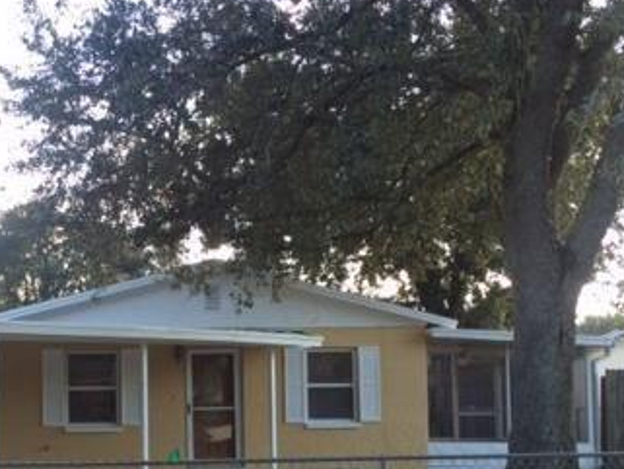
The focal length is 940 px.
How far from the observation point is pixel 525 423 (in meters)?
10.7

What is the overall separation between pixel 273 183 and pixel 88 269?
13.6 feet

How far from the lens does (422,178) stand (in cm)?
1191

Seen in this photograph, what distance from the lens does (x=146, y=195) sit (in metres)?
10.7

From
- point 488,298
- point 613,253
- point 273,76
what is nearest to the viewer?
point 273,76

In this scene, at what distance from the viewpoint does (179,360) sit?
14.3 meters

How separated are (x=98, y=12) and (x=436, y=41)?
359 cm

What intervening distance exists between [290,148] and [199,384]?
5179mm

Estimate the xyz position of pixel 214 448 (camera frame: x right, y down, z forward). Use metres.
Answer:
(-1.47, 3.29, 14.25)

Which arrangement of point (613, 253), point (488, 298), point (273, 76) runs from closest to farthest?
point (273, 76)
point (613, 253)
point (488, 298)

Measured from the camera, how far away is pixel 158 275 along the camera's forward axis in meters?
14.4

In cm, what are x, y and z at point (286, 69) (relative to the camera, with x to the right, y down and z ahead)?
(-29, -169, 1015)

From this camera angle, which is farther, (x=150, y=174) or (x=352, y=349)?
(x=352, y=349)

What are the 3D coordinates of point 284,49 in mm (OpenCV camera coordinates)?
(-306, -1865, 10025)

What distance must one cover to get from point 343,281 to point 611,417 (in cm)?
604

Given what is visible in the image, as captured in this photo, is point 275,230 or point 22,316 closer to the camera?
point 275,230

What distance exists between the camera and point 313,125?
1049cm

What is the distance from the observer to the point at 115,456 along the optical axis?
1357 cm

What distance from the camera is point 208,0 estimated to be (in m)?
9.84

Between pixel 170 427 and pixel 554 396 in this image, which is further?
pixel 170 427

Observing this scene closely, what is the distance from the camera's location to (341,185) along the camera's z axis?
1047cm

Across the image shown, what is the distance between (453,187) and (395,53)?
3.14m

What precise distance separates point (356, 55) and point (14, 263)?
1390 cm
